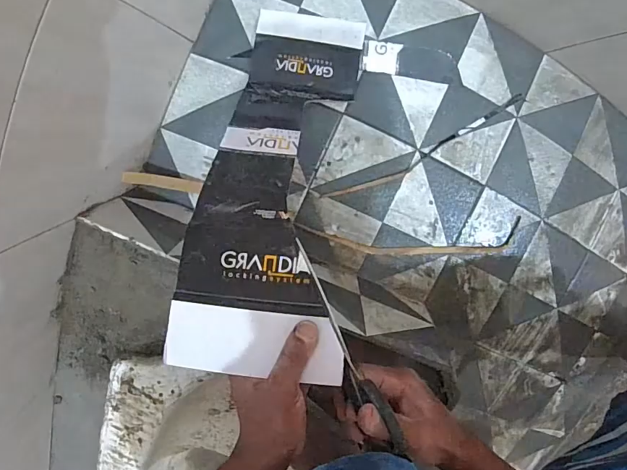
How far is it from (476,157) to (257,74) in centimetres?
35.6

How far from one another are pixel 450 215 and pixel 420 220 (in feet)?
0.166

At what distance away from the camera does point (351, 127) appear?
651 millimetres

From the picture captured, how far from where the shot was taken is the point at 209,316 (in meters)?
0.371

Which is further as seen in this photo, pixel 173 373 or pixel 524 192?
pixel 524 192

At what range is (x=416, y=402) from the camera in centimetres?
36.0

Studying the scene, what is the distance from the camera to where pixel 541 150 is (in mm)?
652

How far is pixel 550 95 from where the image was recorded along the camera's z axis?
24.75 inches

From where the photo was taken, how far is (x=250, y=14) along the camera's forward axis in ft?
1.971

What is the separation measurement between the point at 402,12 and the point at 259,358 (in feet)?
1.753

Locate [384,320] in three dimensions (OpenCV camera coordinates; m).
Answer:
(0.093, 0.111, 0.572)

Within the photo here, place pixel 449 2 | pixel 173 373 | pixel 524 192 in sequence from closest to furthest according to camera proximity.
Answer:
1. pixel 173 373
2. pixel 449 2
3. pixel 524 192

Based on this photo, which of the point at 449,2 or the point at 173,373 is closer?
the point at 173,373

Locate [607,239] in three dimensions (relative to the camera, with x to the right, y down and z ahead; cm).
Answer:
(53.8, -0.4, 68.6)

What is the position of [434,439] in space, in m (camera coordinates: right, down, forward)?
(0.101, 0.167, 0.330)

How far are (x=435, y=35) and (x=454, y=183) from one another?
23.4 cm

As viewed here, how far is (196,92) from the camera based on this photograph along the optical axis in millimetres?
626

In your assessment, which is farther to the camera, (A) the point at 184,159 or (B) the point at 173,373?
(A) the point at 184,159

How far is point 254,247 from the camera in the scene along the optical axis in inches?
15.73

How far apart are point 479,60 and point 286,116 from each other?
1.026ft

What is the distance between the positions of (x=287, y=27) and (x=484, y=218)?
0.425 m

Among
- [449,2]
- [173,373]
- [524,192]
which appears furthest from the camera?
[524,192]

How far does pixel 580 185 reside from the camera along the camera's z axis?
2.181ft
